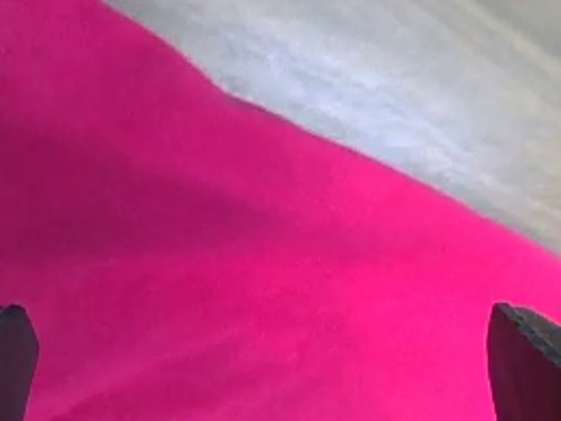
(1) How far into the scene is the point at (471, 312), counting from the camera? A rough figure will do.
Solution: ~24 cm
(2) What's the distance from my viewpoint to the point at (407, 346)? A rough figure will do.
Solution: ~24 cm
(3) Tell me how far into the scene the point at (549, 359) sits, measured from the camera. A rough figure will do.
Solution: ~12 cm
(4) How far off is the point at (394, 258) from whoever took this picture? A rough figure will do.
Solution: ~23 cm
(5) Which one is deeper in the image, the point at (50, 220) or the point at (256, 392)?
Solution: the point at (256, 392)
